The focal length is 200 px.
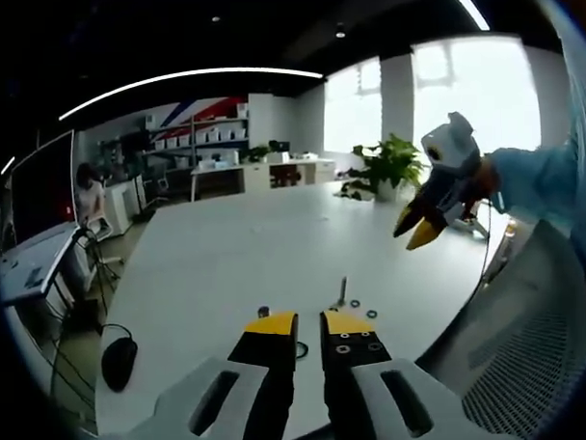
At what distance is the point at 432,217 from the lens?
0.228m

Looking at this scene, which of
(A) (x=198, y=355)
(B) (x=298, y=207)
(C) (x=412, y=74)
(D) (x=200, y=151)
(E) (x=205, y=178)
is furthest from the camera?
(D) (x=200, y=151)

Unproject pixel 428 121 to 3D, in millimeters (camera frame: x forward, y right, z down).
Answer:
(1917, 1663, -1246)

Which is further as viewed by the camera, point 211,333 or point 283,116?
point 283,116

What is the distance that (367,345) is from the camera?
71 millimetres

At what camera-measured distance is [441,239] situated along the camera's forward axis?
0.579 metres

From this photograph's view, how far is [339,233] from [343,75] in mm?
4050

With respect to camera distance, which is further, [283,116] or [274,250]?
[283,116]

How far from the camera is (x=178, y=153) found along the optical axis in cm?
459.1

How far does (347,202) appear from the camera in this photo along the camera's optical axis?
3.312ft

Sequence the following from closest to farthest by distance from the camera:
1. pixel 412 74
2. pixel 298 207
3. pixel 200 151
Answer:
pixel 298 207 < pixel 412 74 < pixel 200 151

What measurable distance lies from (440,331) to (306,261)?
1.181 feet

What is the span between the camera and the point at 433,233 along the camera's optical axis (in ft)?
0.736

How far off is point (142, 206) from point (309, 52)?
4.407 metres

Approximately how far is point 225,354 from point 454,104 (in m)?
2.756

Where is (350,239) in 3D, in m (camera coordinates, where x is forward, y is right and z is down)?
(0.616, 0.178, 0.061)

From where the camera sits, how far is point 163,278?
43.4cm

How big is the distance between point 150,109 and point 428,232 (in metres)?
6.506

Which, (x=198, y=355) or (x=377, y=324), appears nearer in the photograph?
(x=198, y=355)

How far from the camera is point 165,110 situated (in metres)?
4.277

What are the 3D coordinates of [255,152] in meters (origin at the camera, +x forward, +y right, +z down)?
(3.411, -0.657, -1.168)

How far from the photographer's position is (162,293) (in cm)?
37.9

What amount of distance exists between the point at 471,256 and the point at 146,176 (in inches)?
223.01
